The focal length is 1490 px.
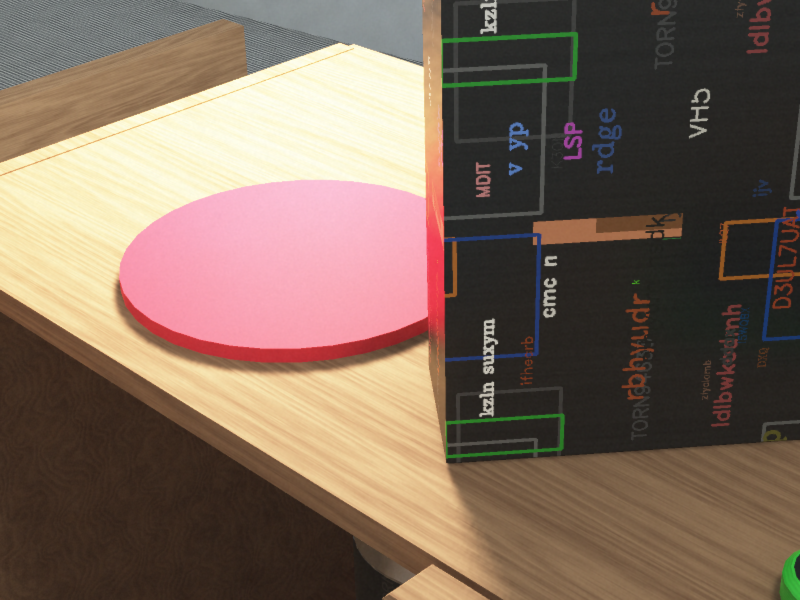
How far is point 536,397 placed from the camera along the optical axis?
12.43 inches

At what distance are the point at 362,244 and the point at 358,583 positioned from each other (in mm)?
157

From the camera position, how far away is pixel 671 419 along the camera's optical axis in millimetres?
321

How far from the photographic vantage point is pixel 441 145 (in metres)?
0.287

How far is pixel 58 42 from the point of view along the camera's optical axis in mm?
4029

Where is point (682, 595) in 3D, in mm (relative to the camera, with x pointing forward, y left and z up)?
(284, -54, -56)

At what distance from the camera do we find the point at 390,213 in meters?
0.422

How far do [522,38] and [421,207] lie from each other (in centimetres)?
15.1

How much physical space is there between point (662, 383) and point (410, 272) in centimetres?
9.5

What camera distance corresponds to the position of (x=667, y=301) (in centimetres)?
30.7

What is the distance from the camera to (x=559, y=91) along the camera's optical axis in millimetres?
282

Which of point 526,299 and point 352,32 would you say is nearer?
point 526,299

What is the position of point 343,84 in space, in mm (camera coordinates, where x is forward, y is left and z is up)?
(520, 20, 75)

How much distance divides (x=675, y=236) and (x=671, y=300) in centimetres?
1.5

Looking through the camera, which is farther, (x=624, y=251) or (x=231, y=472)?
(x=231, y=472)

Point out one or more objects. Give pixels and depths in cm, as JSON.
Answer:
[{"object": "coaster", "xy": [283, 271], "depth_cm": 39.3}]

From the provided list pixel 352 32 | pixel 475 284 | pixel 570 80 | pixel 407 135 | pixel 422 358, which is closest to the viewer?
pixel 570 80

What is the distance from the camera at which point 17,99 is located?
82.5cm
